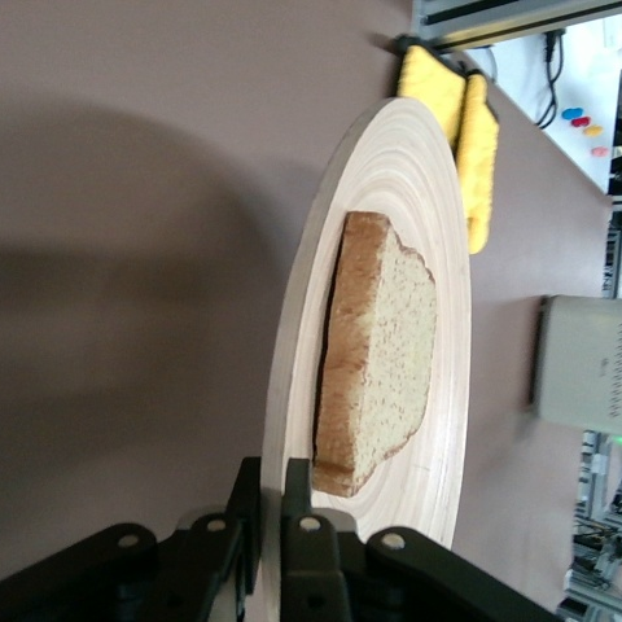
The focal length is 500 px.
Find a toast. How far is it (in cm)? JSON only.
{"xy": [381, 351], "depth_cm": 22.1}
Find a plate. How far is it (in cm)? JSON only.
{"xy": [406, 167], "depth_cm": 25.7}
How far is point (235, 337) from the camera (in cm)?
34.9
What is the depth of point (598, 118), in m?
1.300
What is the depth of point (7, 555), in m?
0.243
